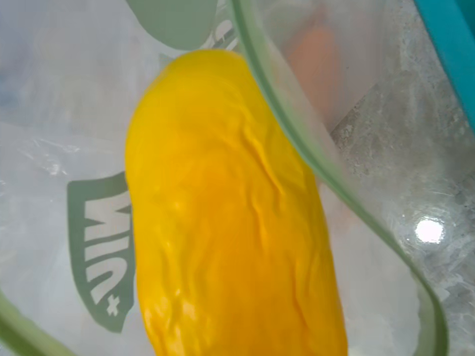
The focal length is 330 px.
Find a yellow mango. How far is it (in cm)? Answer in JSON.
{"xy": [232, 172], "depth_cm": 7.7}
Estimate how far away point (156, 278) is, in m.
0.077
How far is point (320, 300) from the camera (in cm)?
7.8
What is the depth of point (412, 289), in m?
0.228
